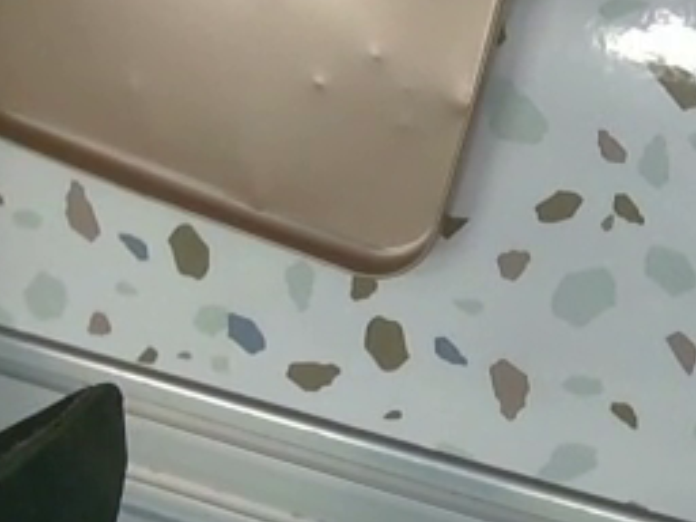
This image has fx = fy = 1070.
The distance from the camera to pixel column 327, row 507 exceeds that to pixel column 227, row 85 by 0.053 metres.
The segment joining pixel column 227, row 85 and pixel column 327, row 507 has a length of 0.149 metres.
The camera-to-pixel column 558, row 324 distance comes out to 0.308 metres.
